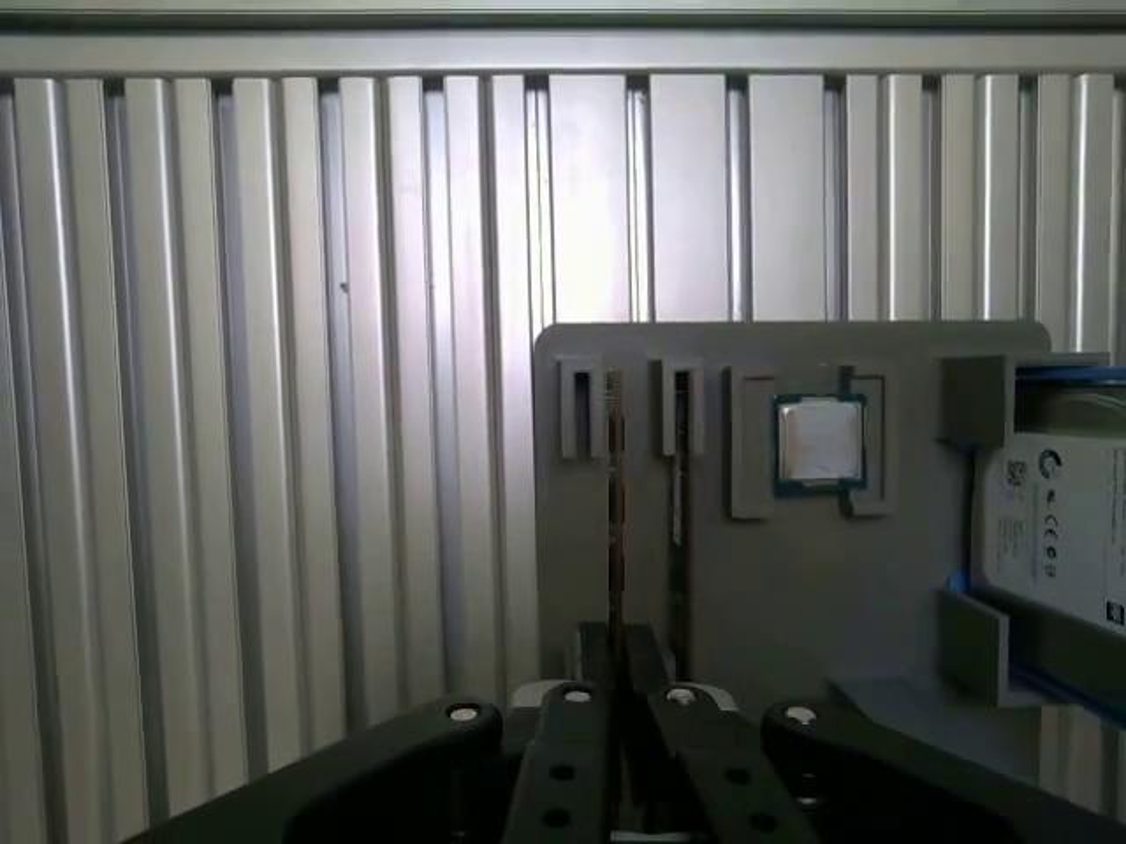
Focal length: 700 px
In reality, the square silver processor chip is 3.2 cm wide.
